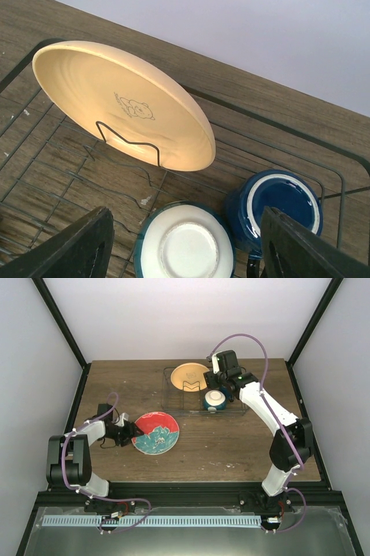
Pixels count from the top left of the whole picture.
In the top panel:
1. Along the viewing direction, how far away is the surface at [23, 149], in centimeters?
32.3 centimeters
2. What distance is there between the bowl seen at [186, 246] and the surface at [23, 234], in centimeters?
21.4 centimeters
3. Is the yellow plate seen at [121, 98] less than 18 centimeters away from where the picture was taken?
nope
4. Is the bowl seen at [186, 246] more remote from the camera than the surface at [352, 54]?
nope
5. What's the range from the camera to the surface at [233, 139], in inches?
14.3 inches
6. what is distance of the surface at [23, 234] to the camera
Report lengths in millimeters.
279 millimeters
